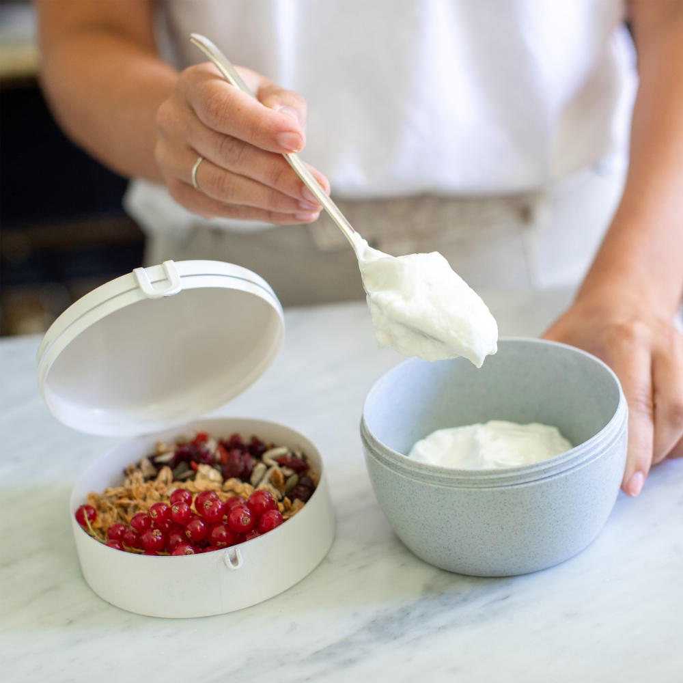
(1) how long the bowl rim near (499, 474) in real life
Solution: Maybe 115 mm.
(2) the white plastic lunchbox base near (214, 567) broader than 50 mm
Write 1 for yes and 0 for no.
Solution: 1
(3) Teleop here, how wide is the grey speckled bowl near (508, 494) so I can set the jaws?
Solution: 119 mm or so.
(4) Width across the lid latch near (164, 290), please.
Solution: Close to 20 mm.
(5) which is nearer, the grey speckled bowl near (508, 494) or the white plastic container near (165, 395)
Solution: Going with the grey speckled bowl.
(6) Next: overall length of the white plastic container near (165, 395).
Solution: close to 181 mm
